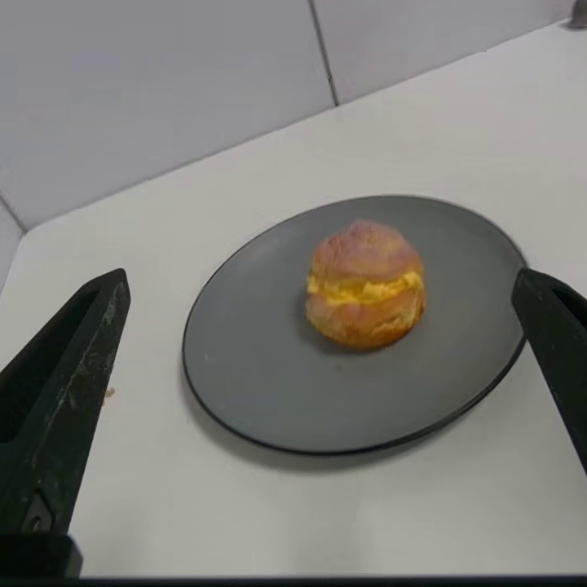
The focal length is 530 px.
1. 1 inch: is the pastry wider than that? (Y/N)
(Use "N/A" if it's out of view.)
Y.
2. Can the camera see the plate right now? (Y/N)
Y.
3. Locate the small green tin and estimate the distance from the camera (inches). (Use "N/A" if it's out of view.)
N/A
